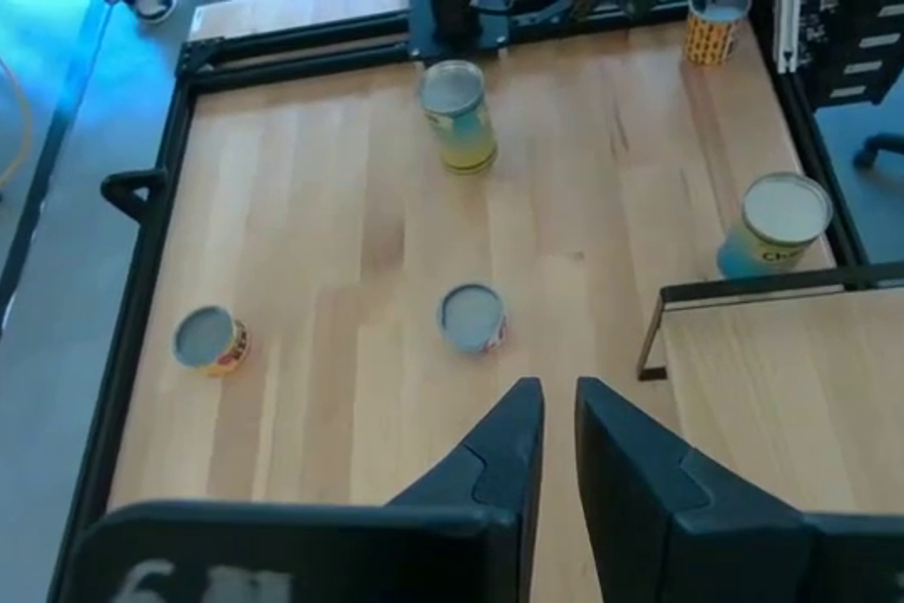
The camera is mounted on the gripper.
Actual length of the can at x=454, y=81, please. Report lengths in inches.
4.5
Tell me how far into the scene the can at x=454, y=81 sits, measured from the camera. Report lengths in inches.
21.2
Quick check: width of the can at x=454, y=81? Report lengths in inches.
2.3
